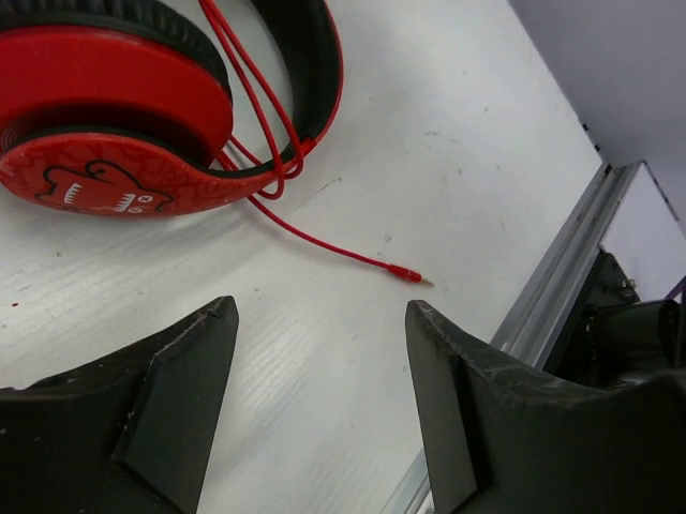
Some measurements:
As far as I can tell, the plug at (407,274) is 10 inches from the camera.
Of the earcup at (107,118) and point (551,57), the lower depth value goes to the earcup at (107,118).
The camera is separated from point (486,96) by 15 inches.
Measured point to point, the earcup at (107,118) and the plug at (407,274) are 7 inches apart.
The depth of point (625,266) is 17 inches.
